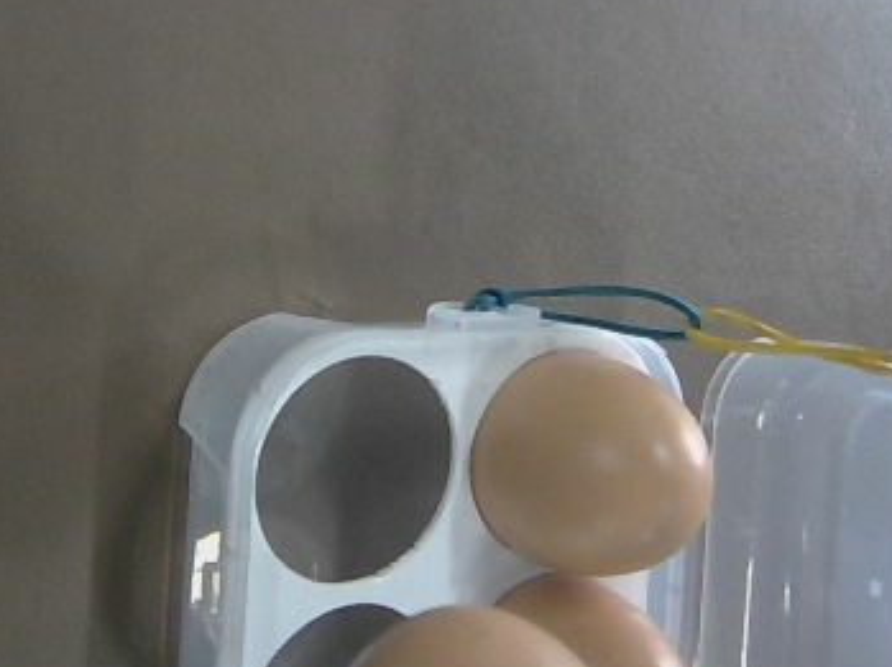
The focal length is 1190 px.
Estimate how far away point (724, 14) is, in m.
0.305
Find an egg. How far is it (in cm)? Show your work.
Position in the image: (589, 466)
Edge pixels: (471, 462), (709, 462)
Size in the image = 709 - 471 = 238 px
True size ≈ 4.5 cm
Depth = focal length × true size / size in the image = 1190 × 4.5 / 238 = 22.5 cm
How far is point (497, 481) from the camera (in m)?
0.228
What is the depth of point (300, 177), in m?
0.245
